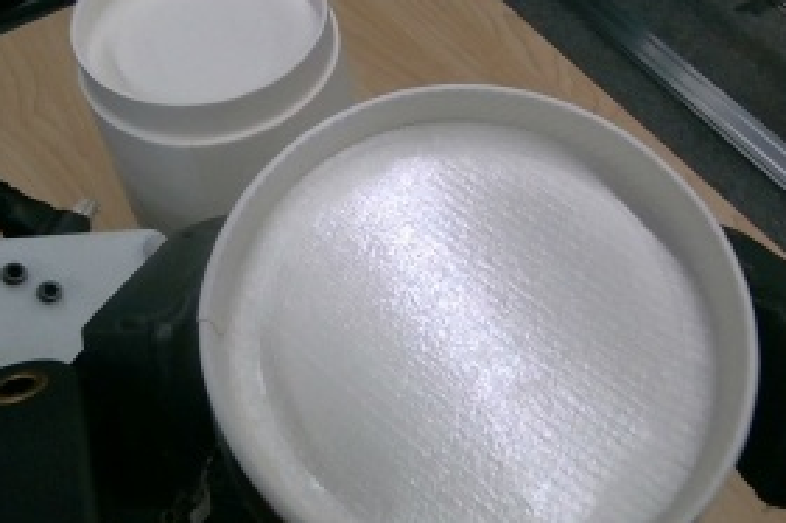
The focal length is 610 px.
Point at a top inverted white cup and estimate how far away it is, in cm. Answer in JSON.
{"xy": [476, 337], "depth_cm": 7.6}
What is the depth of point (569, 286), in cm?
7.9
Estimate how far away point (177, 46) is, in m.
0.14
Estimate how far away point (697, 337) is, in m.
0.08
